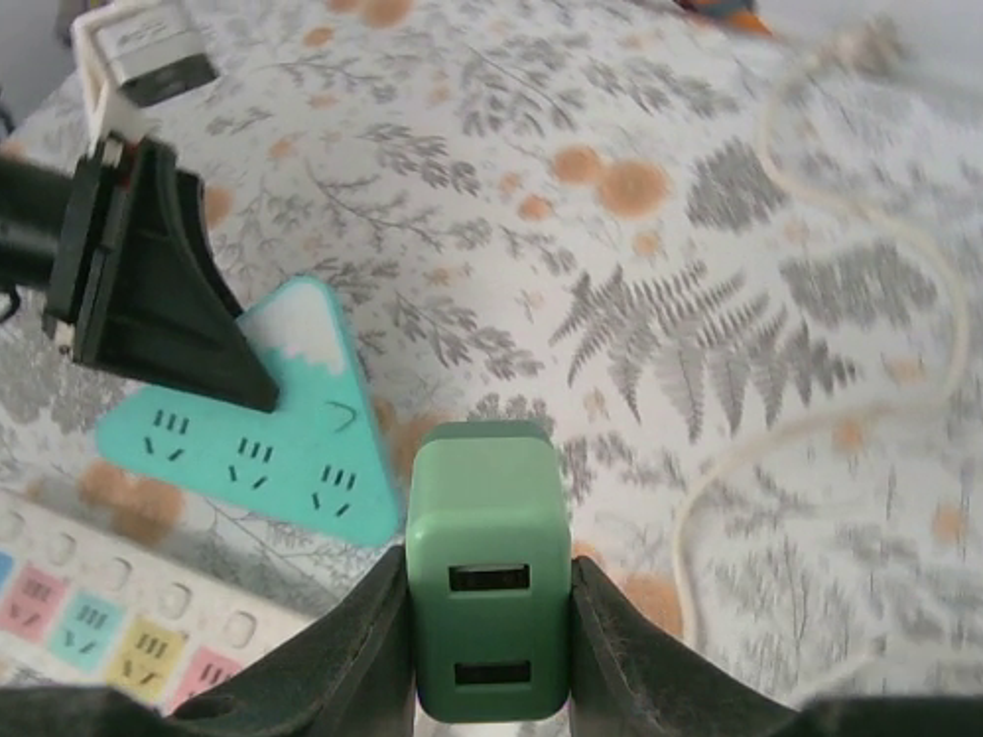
- Counting the white power strip and the green plug, how many lie further right in the image than the green plug: none or one?
= none
- After rotating the image 360 degrees, is the white power strip on the right or left of the green plug?
= left
